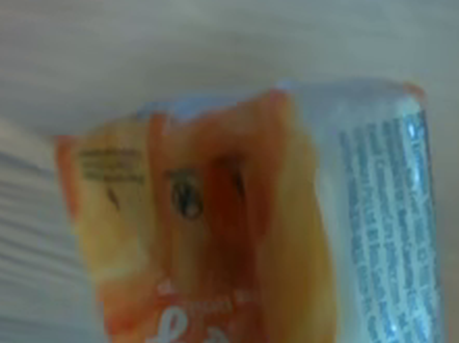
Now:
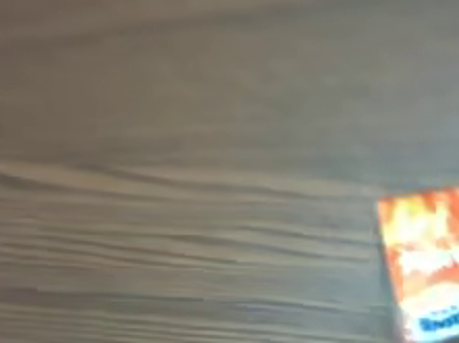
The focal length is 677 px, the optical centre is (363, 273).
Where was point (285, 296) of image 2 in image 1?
out of view
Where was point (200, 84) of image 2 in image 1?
[263, 39]
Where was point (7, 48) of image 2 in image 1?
out of view
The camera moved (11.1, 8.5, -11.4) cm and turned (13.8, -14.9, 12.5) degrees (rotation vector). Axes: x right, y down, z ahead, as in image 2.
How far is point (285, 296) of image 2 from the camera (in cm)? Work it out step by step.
Same point in image 1: out of view, so can't triangulate
Depth: about 37.4 cm
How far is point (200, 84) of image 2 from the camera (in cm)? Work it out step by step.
Same point in image 1: (263, 39)
Lens distortion: small
Corrected for the turn = (263, 39) rotated by (-13.8, 14.9, -12.5) degrees = (412, 218)
Disparity in x = 412 - 200 = 212 px
Pixels from centre = 412 - 363 = 49 px
Depth = (focal length * move right - pixels from centre * move ahead) / disparity = (677 * 11.1 - 49 * (-11.4)) / 212 = (7514.7 - (-558.6)) / 212 = 8073.3 / 212 = 38.1 cm
